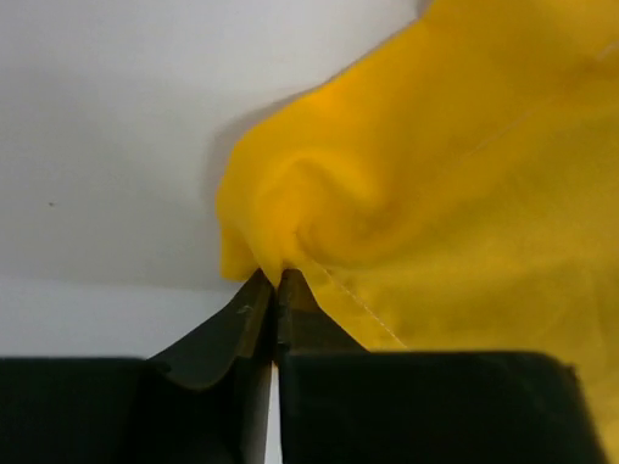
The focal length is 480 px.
What is the depth value of the pillowcase at pixel column 488, row 171 in mm? Answer: 146 mm.
What is the depth value of point column 191, row 322 in mm? Answer: 157 mm.
Find the real distance, not the image one, between the pillowcase at pixel column 488, row 171 and point column 615, row 190. In mm, please. Answer: 40 mm.
Find the real distance, not the image one, between point column 416, row 318 and point column 12, row 185. In mm, please. Answer: 134 mm.
Length of the straight line joining point column 191, row 322 and point column 572, row 272 in mm? Answer: 127 mm.
